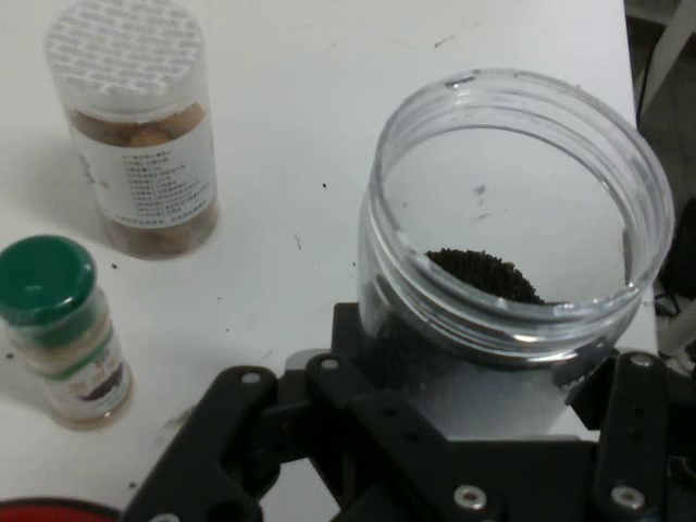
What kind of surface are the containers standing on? A white tabletop
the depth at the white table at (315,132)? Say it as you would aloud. forty-three centimetres
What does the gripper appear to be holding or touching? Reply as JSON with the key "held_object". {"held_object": "open clear jar with dark contents"}
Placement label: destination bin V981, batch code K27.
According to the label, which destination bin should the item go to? The item should go to bin V981.
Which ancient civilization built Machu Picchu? Machu Picchu was built by the Inca.
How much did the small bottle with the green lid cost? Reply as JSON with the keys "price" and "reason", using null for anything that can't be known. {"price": null, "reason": "The photo does not show what the bottle cost."}
